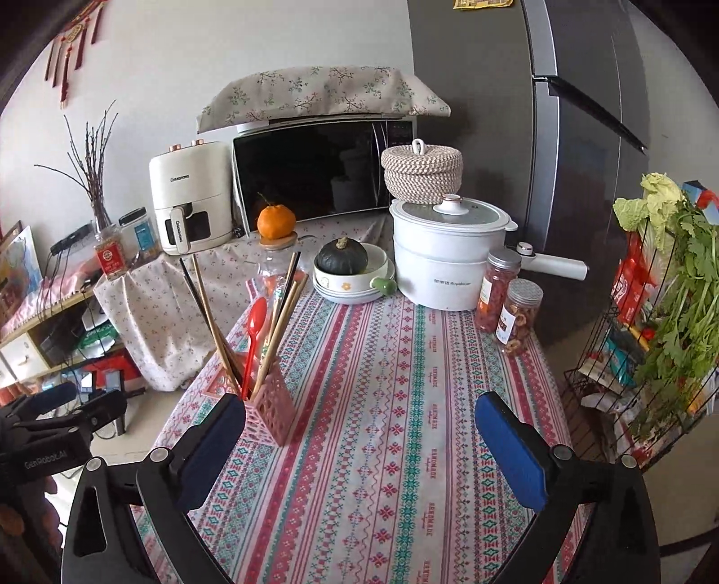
How far is the patterned tablecloth at column 382, row 404 from where the picture was taken? 36.4 centimetres.
Estimate the distance between the camera and the white pot at column 443, row 265. 44.3 centimetres.
i need the depth for the spot at pixel column 171, row 150 51.0 centimetres.
